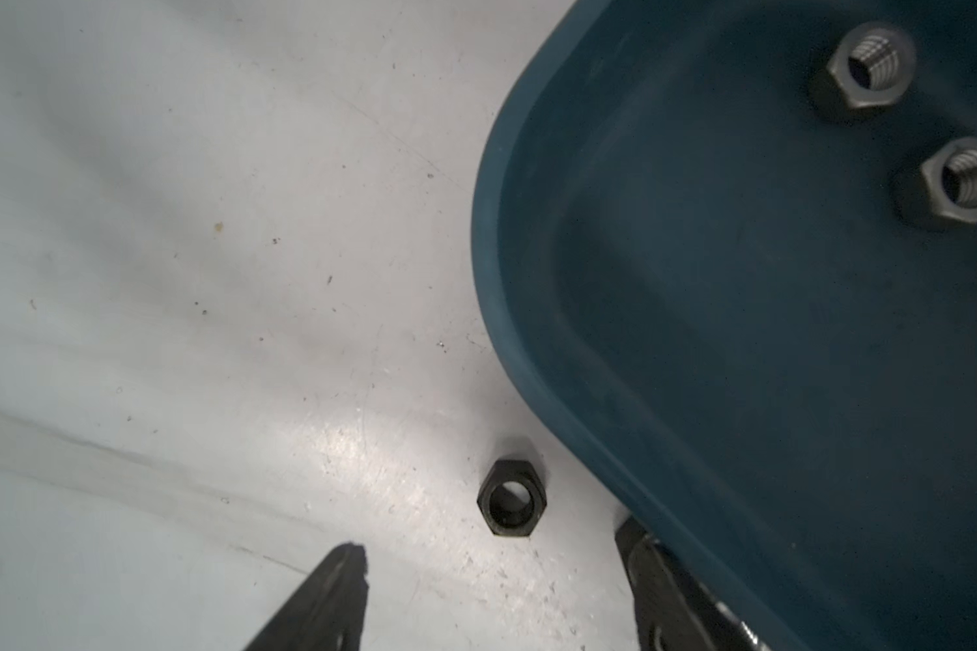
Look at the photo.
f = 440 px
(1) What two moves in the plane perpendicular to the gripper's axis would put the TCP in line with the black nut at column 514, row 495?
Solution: right by 4 millimetres and down by 30 millimetres
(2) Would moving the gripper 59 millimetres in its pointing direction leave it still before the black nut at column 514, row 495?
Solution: no
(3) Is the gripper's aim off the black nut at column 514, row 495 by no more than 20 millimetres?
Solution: no
